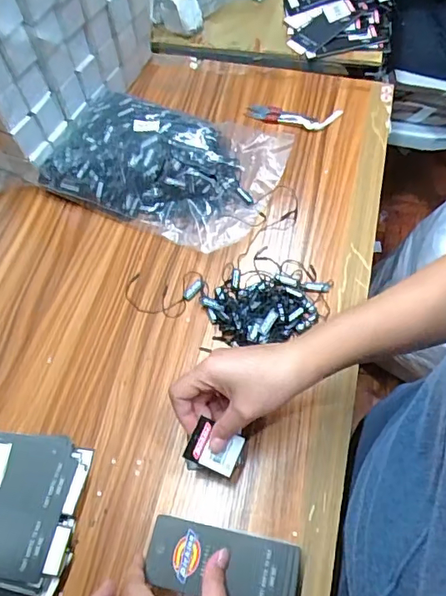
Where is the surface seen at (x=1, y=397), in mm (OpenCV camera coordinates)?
(-222, 100, 513)

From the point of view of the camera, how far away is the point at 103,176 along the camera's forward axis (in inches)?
23.47

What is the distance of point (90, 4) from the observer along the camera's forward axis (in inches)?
22.67

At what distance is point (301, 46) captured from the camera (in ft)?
2.355

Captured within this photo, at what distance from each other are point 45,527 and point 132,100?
49.4cm

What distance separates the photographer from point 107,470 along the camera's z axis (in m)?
0.474

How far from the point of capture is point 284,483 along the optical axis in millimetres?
460

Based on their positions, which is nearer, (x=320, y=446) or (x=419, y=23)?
(x=320, y=446)

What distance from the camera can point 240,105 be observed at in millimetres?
740

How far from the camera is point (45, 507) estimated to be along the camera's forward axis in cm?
43.6

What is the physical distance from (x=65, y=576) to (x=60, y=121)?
502 millimetres

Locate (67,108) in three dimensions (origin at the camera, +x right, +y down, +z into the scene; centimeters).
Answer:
(-19.5, -23.9, 62.9)

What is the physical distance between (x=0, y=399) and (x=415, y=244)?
1.029 meters

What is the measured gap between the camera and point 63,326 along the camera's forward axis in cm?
55.2

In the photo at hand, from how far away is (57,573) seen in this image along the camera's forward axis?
16.47 inches

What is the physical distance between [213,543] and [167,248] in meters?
0.318

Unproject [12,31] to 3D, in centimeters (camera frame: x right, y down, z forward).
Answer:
(-21.5, -27.4, 51.1)

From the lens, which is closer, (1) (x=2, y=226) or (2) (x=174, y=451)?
(2) (x=174, y=451)

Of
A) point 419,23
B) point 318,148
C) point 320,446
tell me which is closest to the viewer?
point 320,446

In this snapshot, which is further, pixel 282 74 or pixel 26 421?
pixel 282 74

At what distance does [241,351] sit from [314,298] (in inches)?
6.29

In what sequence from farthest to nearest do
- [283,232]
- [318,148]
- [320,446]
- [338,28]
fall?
[338,28] → [318,148] → [283,232] → [320,446]

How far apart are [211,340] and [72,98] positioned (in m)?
0.358
